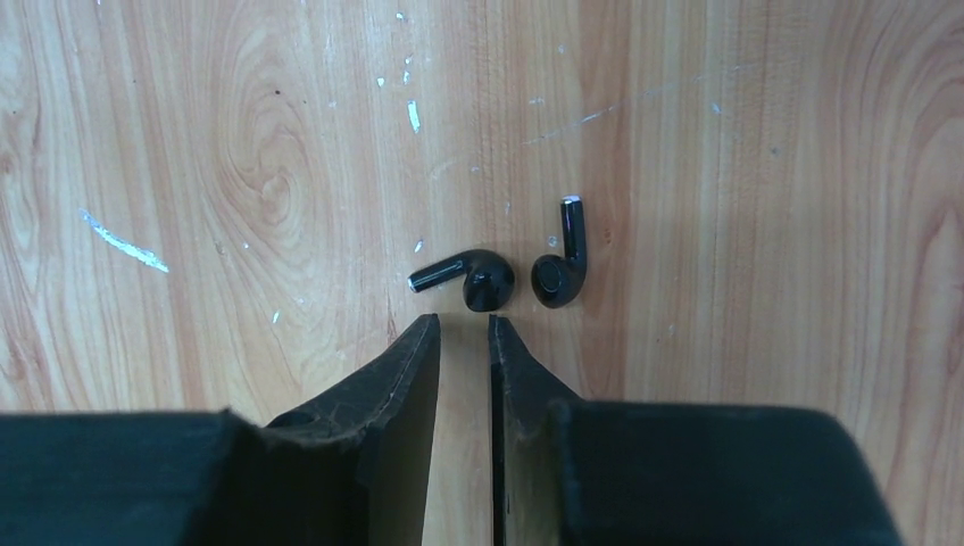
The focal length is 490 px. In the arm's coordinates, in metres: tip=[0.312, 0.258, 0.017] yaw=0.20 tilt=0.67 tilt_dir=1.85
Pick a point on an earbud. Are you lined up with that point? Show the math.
Earbud: pixel (557, 272)
Spot straight below the gripper: (459, 324)
Offset right in the picture ≈ 0.029 m
Offset up in the picture ≈ 0.020 m
Picture right, in the arm's axes = (cos(yaw), sin(yaw)) = (cos(0.20), sin(0.20)) = (0.980, 0.199)
Picture up, in the arm's axes = (-sin(yaw), cos(yaw)) = (-0.199, 0.980)
Move = offset right × picture right + offset up × picture up = 0.029 × (0.980, 0.199) + 0.020 × (-0.199, 0.980) = (0.024, 0.025) m
Target = tip + move = (0.312, 0.258) + (0.024, 0.025) = (0.336, 0.283) m
Distance to move = √(0.024² + 0.025²) = 0.035 m
Lined up (within 0.02 m)? 0.035 ≥ 0.02, so no
